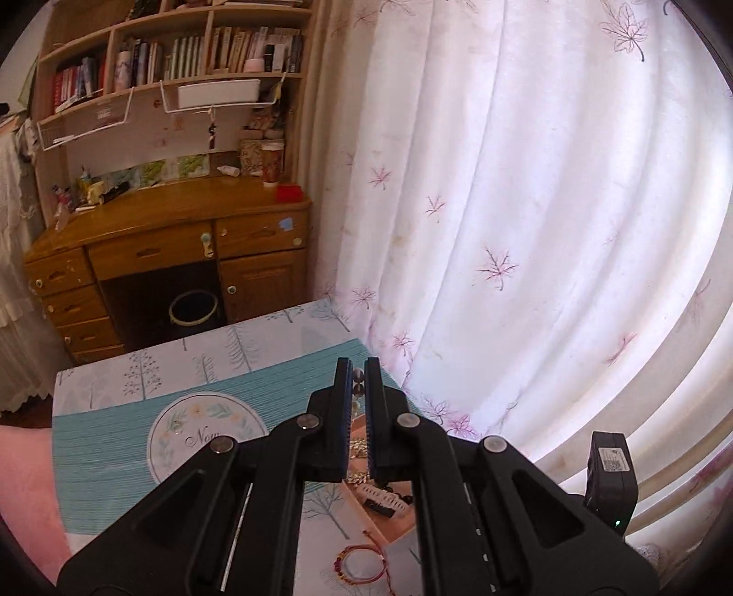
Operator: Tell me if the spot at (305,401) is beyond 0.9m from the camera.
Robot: nope
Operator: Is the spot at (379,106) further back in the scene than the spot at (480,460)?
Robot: yep
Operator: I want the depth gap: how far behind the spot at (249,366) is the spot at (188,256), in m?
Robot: 0.373
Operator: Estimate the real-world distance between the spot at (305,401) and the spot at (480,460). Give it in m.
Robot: 0.408
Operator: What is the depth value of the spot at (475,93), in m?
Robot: 0.349
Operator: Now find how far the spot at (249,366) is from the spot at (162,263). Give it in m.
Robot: 0.628
